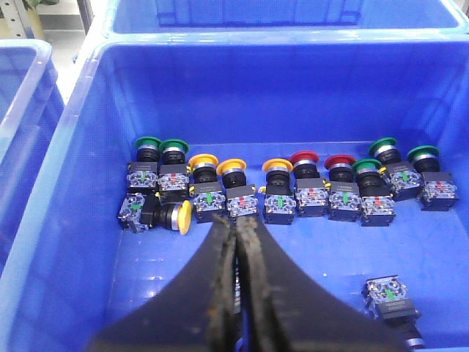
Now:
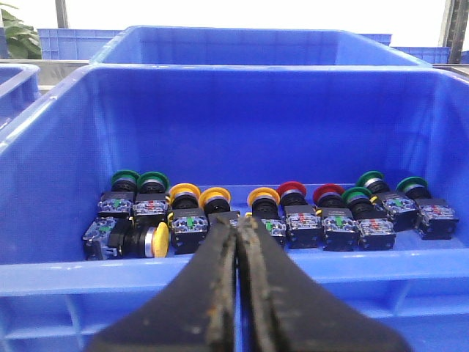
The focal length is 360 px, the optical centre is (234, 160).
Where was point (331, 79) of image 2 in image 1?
[357, 51]
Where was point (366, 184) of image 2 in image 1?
[378, 151]
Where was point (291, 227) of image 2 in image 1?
[300, 203]
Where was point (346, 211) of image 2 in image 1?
[353, 186]
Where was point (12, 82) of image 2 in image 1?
[30, 78]
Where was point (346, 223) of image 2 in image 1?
[352, 199]
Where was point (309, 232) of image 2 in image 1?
[317, 208]
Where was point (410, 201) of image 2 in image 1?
[417, 175]
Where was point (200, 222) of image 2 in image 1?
[218, 198]
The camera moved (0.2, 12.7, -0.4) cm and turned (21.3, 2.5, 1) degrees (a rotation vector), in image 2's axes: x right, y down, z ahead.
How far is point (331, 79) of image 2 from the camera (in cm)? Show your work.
Match in image 1: (357, 51)
Lens distortion: small
Without the rotation = (357, 51) rotated by (-21.3, -2.5, -1) degrees = (334, 187)
Disparity in y = 187 - 79 = 108 px
Pixels from centre = 187 - 160 = 27 px
Depth = (focal length × move down - pixels from centre × move ahead) / disparity = (360 × 12.7 - 27 × (-0.4)) / 108 = (4572 - (-10.8)) / 108 = 4582.8 / 108 = 42.4 cm
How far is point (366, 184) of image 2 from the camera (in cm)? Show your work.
Match in image 1: (378, 151)
Lens distortion: small
Without the rotation = (378, 151) rotated by (-21.3, -2.5, -1) degrees = (369, 286)
Disparity in y = 286 - 184 = 102 px
Pixels from centre = 286 - 160 = 126 px
Depth = (focal length × move down - pixels from centre × move ahead) / disparity = (360 × 12.7 - 126 × (-0.4)) / 102 = (4572 - (-50.4)) / 102 = 4622.4 / 102 = 45.3 cm
